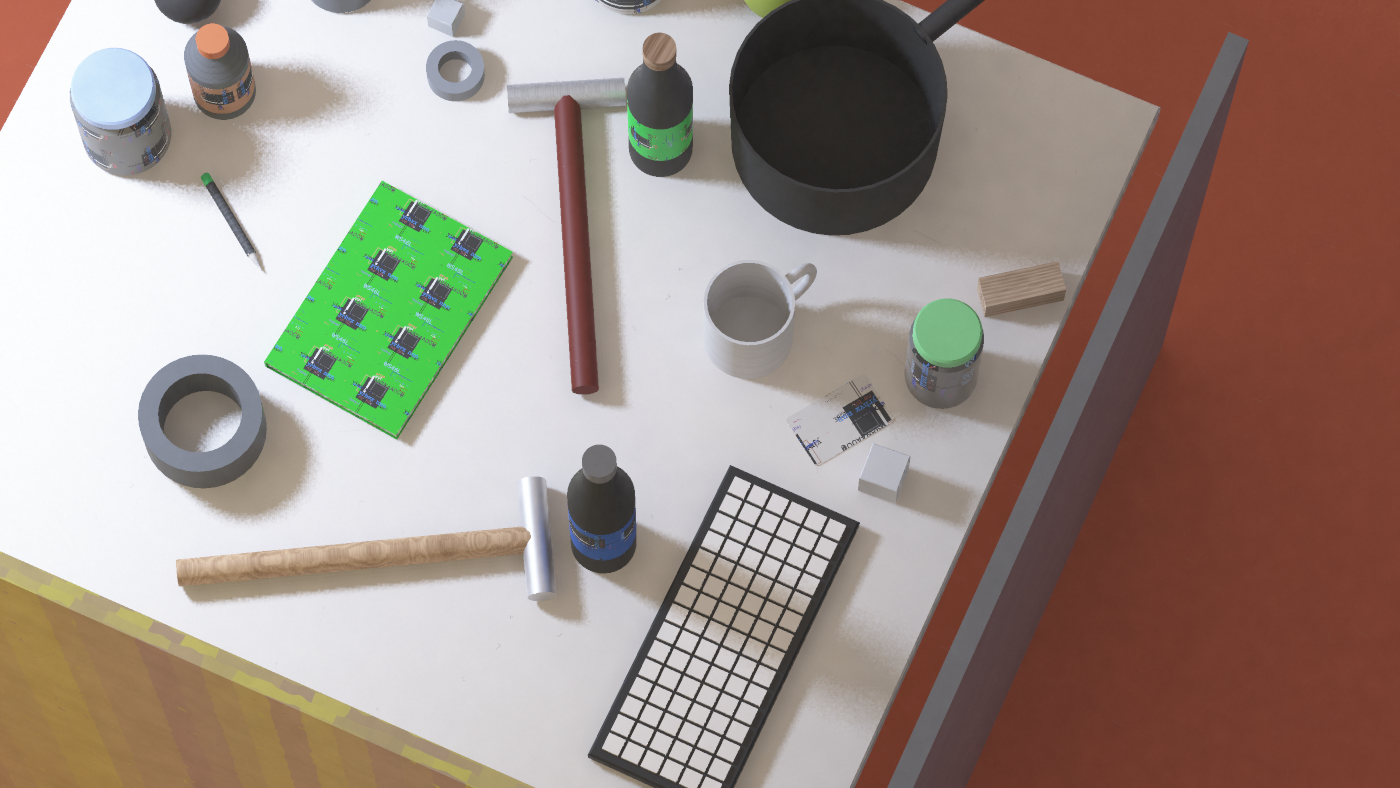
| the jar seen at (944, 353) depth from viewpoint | 4.1 m |
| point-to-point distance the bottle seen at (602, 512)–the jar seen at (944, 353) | 0.3 m |
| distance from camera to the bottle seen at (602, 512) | 4.1 m |
